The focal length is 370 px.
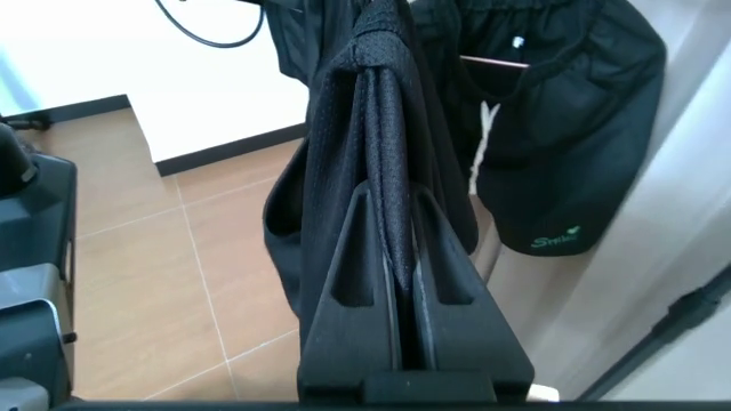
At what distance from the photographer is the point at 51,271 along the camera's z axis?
0.396 m

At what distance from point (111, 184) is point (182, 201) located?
37.5cm

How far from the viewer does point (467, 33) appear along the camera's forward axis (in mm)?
559

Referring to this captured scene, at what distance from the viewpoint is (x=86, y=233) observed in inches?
59.65

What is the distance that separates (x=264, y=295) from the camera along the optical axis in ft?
4.440

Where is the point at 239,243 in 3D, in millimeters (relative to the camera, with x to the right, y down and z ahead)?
(-506, 160, 1529)

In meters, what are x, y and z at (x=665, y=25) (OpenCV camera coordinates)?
(0.429, -0.253, 0.504)

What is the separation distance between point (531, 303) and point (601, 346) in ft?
0.648

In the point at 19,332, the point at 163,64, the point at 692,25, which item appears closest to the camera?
the point at 19,332

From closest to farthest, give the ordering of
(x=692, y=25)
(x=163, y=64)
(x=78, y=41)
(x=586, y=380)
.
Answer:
(x=692, y=25) < (x=586, y=380) < (x=163, y=64) < (x=78, y=41)

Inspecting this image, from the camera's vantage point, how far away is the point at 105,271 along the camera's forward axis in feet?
4.570

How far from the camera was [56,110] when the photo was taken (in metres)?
2.043

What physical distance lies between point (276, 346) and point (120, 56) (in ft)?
4.261

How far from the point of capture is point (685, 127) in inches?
20.61

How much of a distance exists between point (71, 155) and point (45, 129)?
380mm

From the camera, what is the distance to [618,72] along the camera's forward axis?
0.522m

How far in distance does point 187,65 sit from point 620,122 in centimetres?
158.4

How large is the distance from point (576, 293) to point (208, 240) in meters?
1.333

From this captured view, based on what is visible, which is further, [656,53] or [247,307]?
[247,307]

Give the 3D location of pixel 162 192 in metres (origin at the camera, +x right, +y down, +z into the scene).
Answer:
(-0.933, -0.062, 1.722)

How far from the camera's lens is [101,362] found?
1153mm

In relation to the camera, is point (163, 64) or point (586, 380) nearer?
point (586, 380)

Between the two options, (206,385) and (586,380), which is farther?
(206,385)
